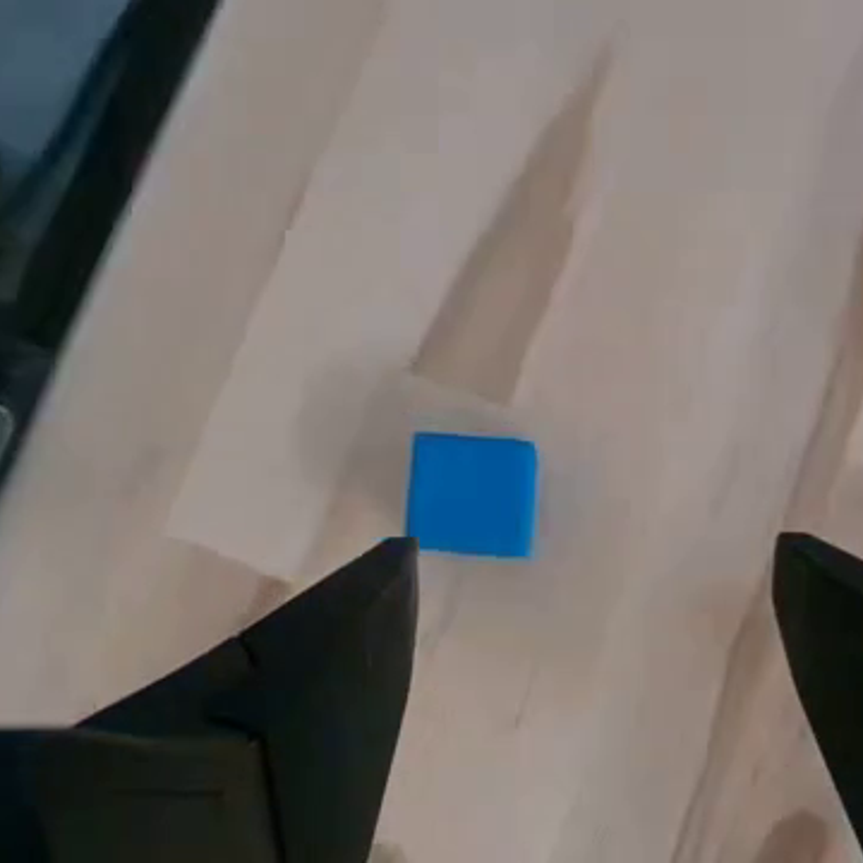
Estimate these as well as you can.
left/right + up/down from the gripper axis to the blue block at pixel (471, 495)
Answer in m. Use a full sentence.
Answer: Aligning the claw with the blue block at pixel (471, 495) in the end effector's frame takes 0.025 m to the left and 0.029 m down.
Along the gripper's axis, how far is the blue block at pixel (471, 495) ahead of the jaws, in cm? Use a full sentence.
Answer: To be level with the blue block at pixel (471, 495), the gripper must still advance 8.5 cm.
